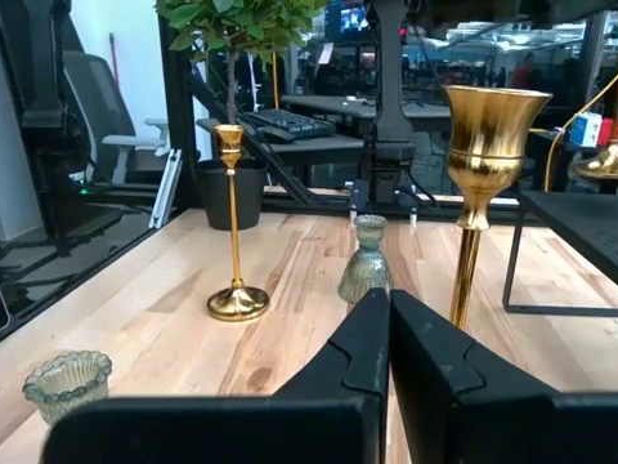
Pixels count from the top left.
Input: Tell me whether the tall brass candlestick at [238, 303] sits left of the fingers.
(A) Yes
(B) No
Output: (A) Yes
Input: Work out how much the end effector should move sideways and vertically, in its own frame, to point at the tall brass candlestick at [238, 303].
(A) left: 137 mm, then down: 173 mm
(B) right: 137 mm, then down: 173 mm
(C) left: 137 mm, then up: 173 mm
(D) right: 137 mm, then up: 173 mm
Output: (A) left: 137 mm, then down: 173 mm
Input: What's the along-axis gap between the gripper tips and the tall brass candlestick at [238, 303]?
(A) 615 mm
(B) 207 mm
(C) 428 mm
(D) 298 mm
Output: (D) 298 mm
